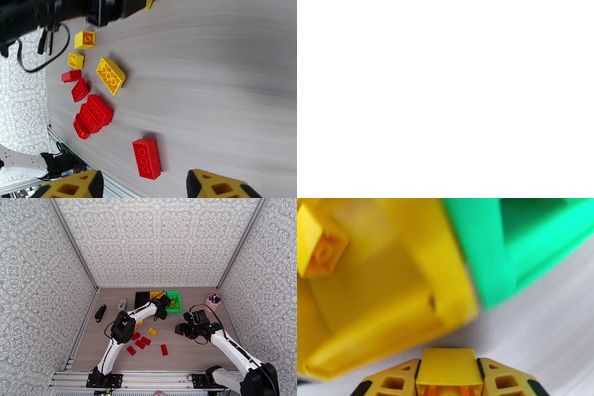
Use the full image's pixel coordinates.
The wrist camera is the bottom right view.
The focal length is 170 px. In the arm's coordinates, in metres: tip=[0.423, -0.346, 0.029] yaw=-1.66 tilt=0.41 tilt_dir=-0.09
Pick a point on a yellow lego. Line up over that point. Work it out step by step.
Yellow lego: pixel (449, 388)
Going straight down, the gripper lands at: (447, 370)
Gap right in the image ≈ 0.000 m
Gap up in the image ≈ 0.004 m
Image right, in the arm's axes = (cos(yaw), sin(yaw)) = (cos(-1.66), sin(-1.66)) = (-0.089, -0.996)
Image up, in the arm's axes = (-sin(yaw), cos(yaw)) = (0.996, -0.089)
Move = gap right × image right + gap up × image up = 0.000 × (-0.089, -0.996) + 0.004 × (0.996, -0.089) = (0.004, 0.000) m
Target = tip + move = (0.423, -0.346) + (0.004, 0.000) = (0.427, -0.346) m
Length of the move = √(0.004² + 0.000²) = 0.004 m
Lined up before moving (within 0.02 m)? 0.004 < 0.02, so yes
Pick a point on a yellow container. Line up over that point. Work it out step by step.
Yellow container: pixel (399, 270)
Going straight down, the gripper lands at: (447, 370)
Gap right in the image ≈ -0.028 m
Gap up in the image ≈ 0.059 m
Image right, in the arm's axes = (cos(yaw), sin(yaw)) = (cos(-1.66), sin(-1.66)) = (-0.089, -0.996)
Image up, in the arm's axes = (-sin(yaw), cos(yaw)) = (0.996, -0.089)
Move = gap right × image right + gap up × image up = -0.028 × (-0.089, -0.996) + 0.059 × (0.996, -0.089) = (0.061, 0.023) m
Target = tip + move = (0.423, -0.346) + (0.061, 0.023) = (0.484, -0.323) m
Length of the move = √(0.061² + 0.023²) = 0.065 m
Lined up before moving (within 0.02 m)? 0.065 ≥ 0.02, so no
